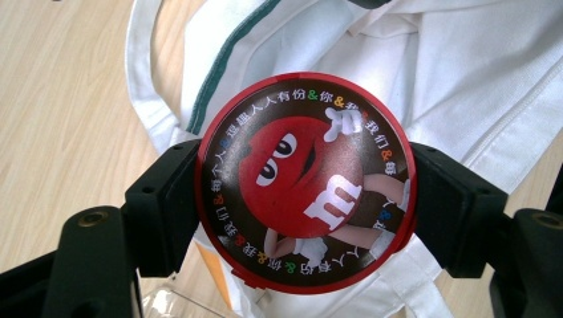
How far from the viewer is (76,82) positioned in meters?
0.303

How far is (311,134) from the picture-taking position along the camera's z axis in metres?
0.074

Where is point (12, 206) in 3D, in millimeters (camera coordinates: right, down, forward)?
(-284, 50, 302)

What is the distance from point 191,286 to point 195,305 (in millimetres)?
17

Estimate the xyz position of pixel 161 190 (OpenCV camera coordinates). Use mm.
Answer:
(-25, 7, 61)

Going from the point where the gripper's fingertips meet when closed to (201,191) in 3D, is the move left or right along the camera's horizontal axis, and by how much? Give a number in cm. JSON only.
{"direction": "left", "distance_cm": 3.2}

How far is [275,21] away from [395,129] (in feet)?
0.498

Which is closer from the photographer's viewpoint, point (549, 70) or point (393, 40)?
point (549, 70)

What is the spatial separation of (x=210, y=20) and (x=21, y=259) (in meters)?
0.307

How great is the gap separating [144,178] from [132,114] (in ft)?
0.848

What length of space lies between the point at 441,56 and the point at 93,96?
1.087 ft

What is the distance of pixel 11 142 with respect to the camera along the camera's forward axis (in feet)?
1.012

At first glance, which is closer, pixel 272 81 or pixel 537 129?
pixel 272 81

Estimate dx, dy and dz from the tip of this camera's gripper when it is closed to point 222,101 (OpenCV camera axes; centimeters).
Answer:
(-4.9, -4.0, 7.9)

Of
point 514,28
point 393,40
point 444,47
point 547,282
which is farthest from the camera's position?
point 393,40

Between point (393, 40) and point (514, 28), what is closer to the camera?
point (514, 28)

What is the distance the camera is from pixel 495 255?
6.4cm

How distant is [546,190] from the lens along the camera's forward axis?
0.747 ft

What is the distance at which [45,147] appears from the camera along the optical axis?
0.989ft

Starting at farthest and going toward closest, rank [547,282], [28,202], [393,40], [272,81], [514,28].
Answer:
[28,202]
[393,40]
[514,28]
[272,81]
[547,282]

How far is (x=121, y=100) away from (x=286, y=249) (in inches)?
11.26

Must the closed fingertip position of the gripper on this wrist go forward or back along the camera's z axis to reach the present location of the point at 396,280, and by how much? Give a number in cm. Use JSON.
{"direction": "forward", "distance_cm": 8.7}

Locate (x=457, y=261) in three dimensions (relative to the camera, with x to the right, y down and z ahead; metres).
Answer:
(0.042, 0.025, 0.068)

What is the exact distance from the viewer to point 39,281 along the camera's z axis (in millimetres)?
56

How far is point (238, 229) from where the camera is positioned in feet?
0.246

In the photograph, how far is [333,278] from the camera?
0.074 m

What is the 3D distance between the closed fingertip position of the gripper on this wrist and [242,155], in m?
0.041
